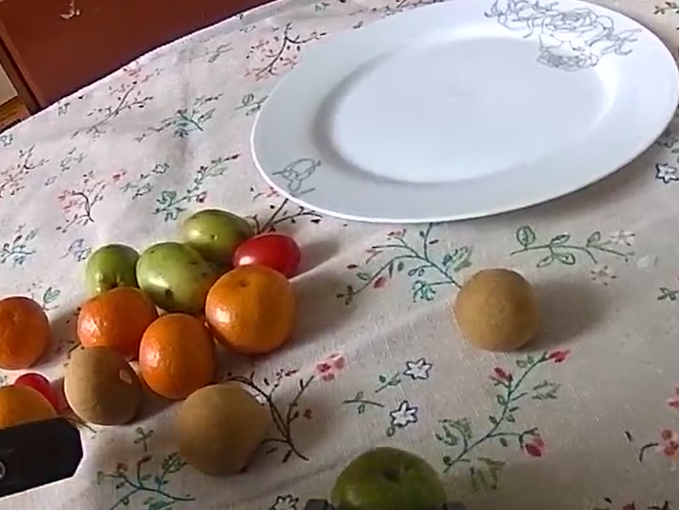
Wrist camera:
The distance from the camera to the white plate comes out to 0.318 m.
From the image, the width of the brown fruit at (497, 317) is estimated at 0.026 m.
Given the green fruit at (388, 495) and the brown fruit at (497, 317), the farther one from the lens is the brown fruit.
